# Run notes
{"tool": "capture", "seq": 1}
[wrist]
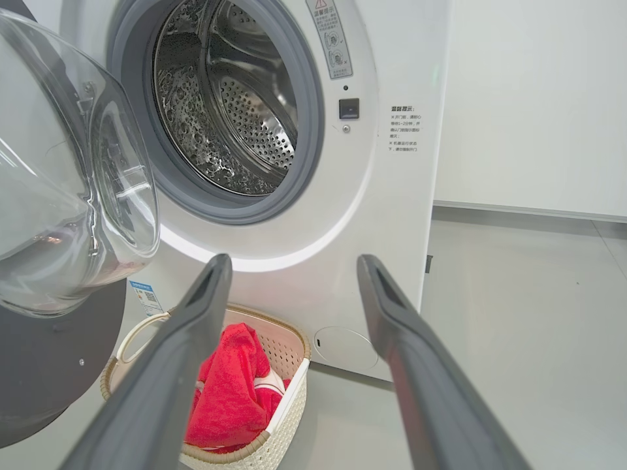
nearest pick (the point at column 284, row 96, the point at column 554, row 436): the point at column 554, row 436
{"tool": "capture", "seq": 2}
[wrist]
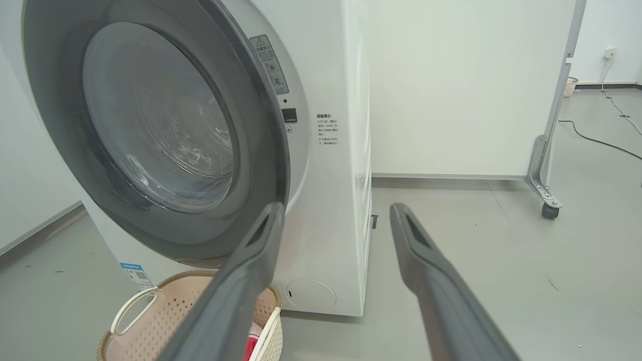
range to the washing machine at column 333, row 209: 44.0 centimetres
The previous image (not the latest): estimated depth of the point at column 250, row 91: 67.1 centimetres
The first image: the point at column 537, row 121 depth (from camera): 79.7 centimetres
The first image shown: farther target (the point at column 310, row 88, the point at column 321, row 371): the point at column 321, row 371
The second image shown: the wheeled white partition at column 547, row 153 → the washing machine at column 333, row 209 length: 85.4 centimetres
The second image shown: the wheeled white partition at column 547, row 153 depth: 87.2 centimetres
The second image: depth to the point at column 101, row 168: 48.4 centimetres
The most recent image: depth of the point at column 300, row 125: 40.5 centimetres
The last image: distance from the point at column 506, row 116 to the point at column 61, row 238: 160.8 centimetres
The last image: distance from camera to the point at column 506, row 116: 85.3 centimetres
